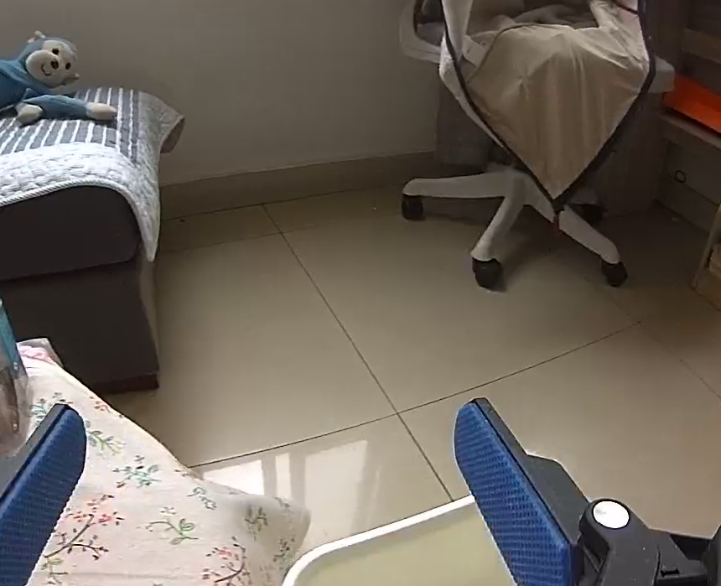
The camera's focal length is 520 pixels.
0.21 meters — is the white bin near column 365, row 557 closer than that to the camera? no
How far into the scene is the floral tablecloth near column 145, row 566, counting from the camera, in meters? Its depth is about 0.280 meters.
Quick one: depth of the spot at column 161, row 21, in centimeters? About 97.0 centimeters.
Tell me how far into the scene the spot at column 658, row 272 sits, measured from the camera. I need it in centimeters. I'd estimate 114.2 centimeters.
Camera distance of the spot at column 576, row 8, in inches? It's about 34.3 inches away.
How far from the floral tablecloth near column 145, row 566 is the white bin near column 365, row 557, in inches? I'd say 5.7 inches.
